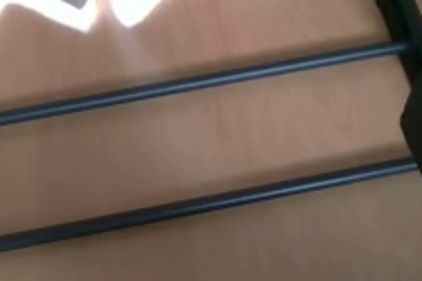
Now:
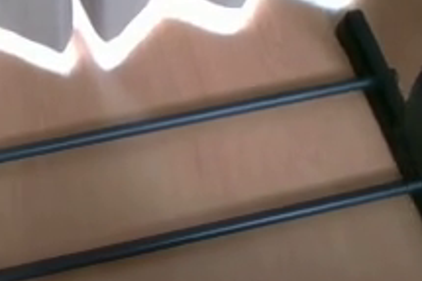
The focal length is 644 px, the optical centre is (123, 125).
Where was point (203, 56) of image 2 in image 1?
[229, 13]
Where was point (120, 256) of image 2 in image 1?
[138, 223]
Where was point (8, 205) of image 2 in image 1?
[24, 166]
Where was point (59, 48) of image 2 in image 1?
[79, 4]
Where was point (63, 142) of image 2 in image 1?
[81, 102]
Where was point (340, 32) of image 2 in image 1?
out of view
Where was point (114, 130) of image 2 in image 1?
[135, 91]
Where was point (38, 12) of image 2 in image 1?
out of view
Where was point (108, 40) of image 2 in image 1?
out of view
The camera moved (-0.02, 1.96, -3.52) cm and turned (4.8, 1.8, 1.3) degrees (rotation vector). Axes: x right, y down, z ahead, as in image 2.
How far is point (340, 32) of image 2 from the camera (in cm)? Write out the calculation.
Same point in image 1: out of view, so can't triangulate
Estimated depth ≈ 98.7 cm
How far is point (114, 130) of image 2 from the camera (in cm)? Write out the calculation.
Same point in image 1: (135, 91)
Lens distortion: small
With the camera's turn undone = (135, 91) rotated by (-4.8, -1.8, -1.3) degrees = (115, 145)
Parallax in y = 145 − 130 = 15 px
Pixels from centre = 145 − 125 = 20 px
Depth = (focal length × move down − pixels from centre × move ahead) ÷ parallax = (644 × 1.96 − 20 × (-3.52)) ÷ 15 = (1262.24 − (-70.4)) ÷ 15 = 1332.64 ÷ 15 = 88.8 cm
